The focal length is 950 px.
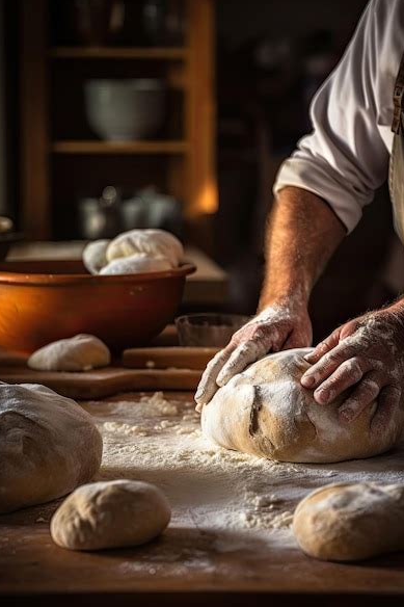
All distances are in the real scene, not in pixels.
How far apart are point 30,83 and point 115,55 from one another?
442 mm

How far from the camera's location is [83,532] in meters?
1.06

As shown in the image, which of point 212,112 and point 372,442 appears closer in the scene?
point 372,442

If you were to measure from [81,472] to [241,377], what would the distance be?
364mm

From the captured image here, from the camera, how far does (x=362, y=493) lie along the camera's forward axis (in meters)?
1.11

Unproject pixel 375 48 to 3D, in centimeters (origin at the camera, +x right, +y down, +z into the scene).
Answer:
(40, -58, 217)

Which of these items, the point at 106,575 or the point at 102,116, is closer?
the point at 106,575

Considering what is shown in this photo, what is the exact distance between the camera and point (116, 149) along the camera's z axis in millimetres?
4714

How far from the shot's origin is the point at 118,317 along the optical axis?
204 centimetres

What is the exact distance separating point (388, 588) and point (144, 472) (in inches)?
20.1

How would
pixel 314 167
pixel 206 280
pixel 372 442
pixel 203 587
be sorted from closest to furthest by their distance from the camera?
1. pixel 203 587
2. pixel 372 442
3. pixel 314 167
4. pixel 206 280

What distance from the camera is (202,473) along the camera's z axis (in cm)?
140

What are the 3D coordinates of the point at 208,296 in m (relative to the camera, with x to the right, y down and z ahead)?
(0.02, -0.02, 3.06)

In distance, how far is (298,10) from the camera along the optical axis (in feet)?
18.4

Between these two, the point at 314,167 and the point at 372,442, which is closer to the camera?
the point at 372,442

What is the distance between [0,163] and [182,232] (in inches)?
39.6

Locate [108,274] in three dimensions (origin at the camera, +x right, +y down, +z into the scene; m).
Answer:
(-0.20, -0.06, 2.01)

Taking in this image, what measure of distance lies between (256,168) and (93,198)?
3.98 feet

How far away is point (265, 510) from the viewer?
1.23 m

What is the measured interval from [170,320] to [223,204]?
11.8 feet

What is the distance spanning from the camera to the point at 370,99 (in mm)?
2207

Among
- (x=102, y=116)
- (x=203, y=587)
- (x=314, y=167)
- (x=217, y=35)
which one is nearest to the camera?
(x=203, y=587)

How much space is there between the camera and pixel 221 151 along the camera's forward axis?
577 cm
